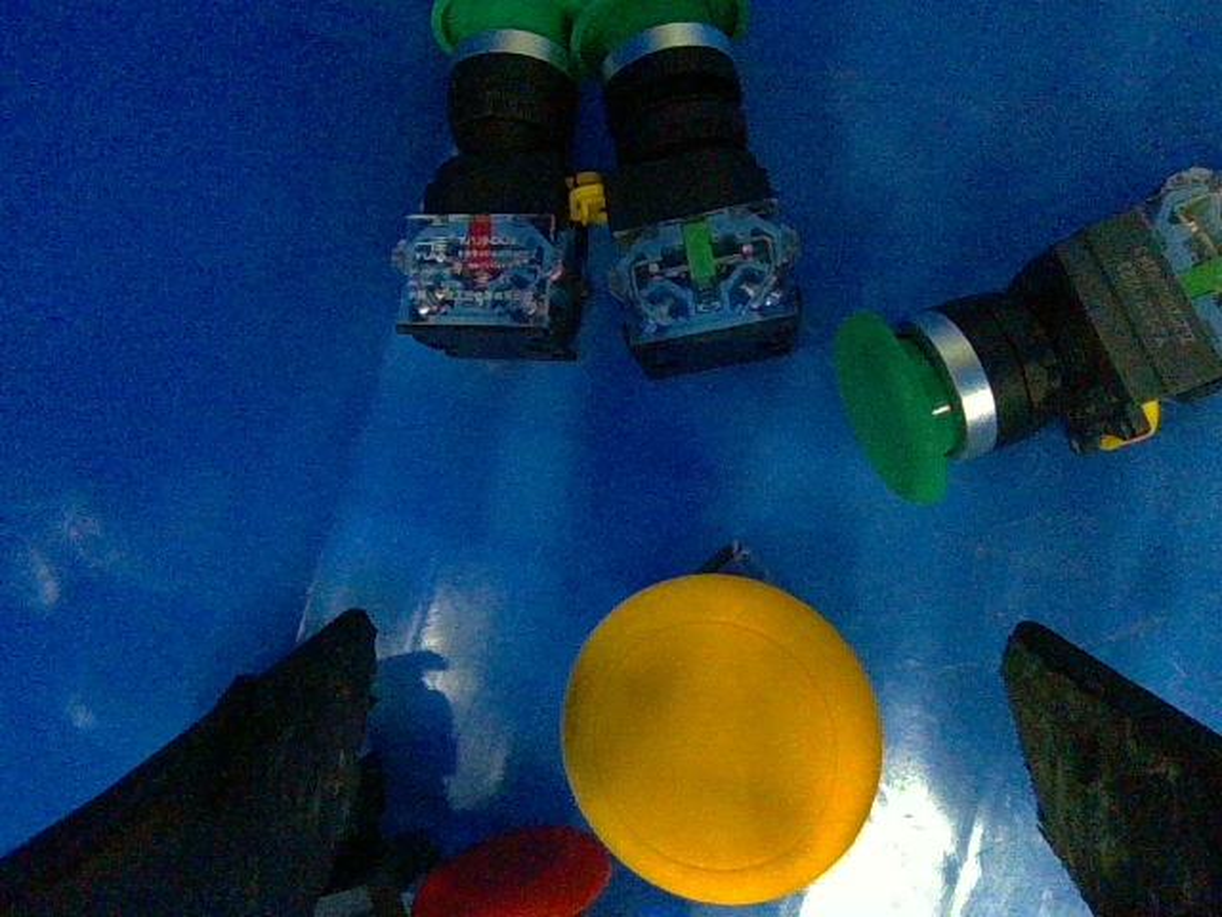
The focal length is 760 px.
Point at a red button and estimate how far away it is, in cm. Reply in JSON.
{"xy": [514, 875], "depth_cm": 14.0}
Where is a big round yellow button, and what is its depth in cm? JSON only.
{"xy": [722, 744], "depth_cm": 8.8}
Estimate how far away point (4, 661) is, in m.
0.11
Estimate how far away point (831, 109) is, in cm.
17.1
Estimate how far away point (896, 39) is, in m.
0.17
